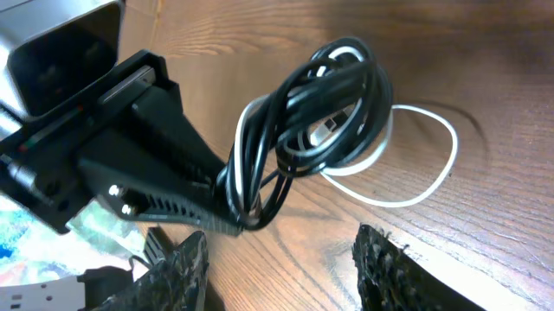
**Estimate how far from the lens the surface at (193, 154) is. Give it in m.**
0.141 m.

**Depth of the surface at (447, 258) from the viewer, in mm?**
Close to 202 mm.

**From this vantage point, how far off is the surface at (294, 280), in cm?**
Roughly 30.8 cm from the viewpoint.

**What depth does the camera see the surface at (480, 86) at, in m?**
Estimated at 0.201 m.

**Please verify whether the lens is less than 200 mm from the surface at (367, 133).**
yes

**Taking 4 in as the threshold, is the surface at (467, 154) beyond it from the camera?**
yes

